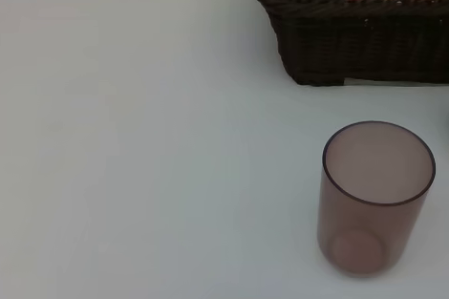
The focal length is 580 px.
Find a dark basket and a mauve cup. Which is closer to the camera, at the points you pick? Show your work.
Dark basket: pixel (444, 39), depth ≈ 47.5 cm
Mauve cup: pixel (378, 175), depth ≈ 36.9 cm
Depths: 36.9 < 47.5
Closer: mauve cup
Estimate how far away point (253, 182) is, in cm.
45.9
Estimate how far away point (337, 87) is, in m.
0.531
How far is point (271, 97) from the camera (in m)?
0.522
